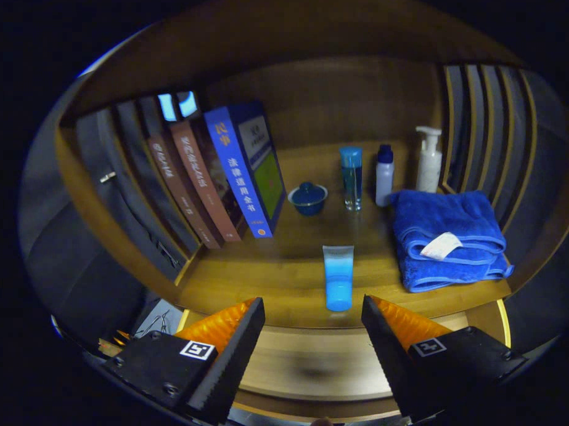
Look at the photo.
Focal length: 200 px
From where the picture was taken, the spot at (x=231, y=194) is about 36.0 cm away.
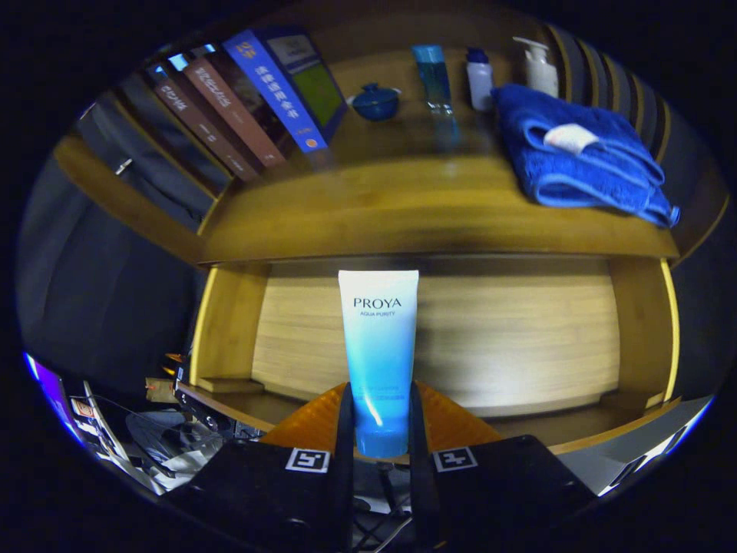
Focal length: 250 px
From where the picture was taken, the spot at (x=480, y=144) is about 23.0 cm away.
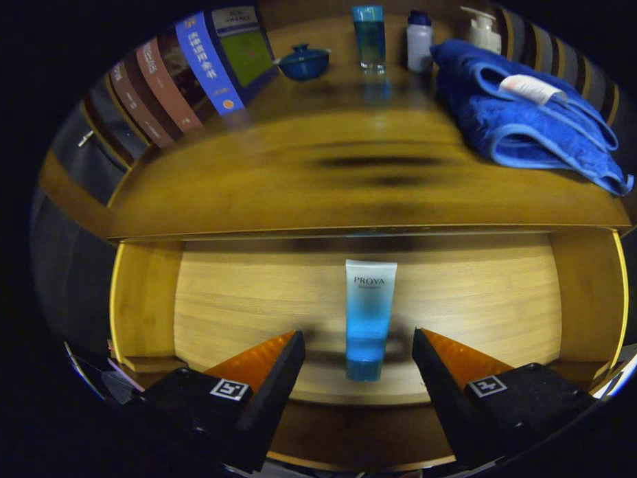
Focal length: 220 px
From where the picture was taken, the spot at (x=426, y=106) is about 15.2 cm away.
